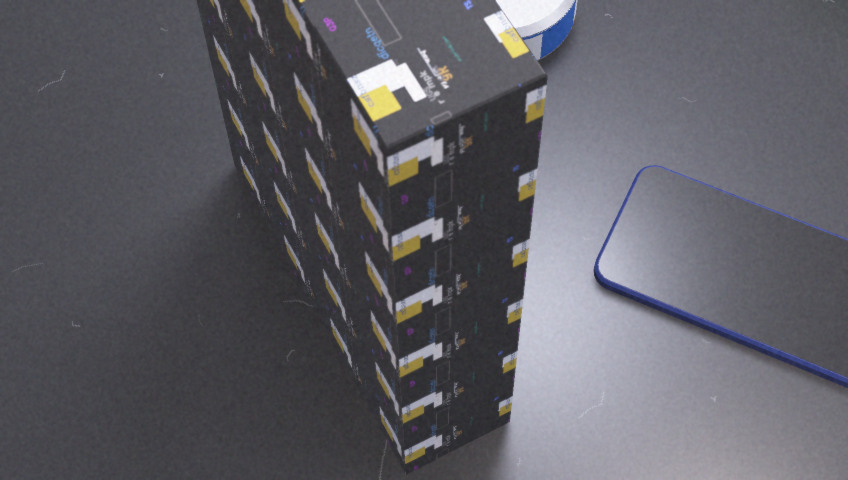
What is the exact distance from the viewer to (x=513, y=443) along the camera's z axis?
73.7cm

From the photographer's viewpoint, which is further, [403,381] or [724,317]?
[724,317]

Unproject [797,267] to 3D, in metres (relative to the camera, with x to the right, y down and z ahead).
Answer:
(0.188, 0.014, 0.771)

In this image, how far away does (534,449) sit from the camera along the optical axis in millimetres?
736

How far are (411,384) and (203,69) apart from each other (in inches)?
11.05

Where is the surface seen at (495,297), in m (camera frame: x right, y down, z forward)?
(0.028, 0.023, 0.606)

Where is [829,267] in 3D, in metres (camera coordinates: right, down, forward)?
(0.204, 0.014, 0.771)

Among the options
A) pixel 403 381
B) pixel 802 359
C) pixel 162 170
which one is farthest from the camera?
pixel 162 170

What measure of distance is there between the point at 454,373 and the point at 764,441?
0.178 meters

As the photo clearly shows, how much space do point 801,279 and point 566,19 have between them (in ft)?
0.616

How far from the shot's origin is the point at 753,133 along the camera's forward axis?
32.23 inches

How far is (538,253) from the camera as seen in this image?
2.578ft

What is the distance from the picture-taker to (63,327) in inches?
30.25

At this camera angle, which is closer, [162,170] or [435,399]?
[435,399]

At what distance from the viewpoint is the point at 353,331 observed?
685 mm

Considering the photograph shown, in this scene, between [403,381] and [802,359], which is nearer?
[403,381]

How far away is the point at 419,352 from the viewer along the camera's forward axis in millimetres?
614

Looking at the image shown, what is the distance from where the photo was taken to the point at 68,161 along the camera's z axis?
814 mm

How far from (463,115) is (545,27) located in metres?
0.351

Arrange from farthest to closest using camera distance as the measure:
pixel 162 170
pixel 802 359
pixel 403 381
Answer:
pixel 162 170 > pixel 802 359 > pixel 403 381

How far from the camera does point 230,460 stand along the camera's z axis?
734 mm

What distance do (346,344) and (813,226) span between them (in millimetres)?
250

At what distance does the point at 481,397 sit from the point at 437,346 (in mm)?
83
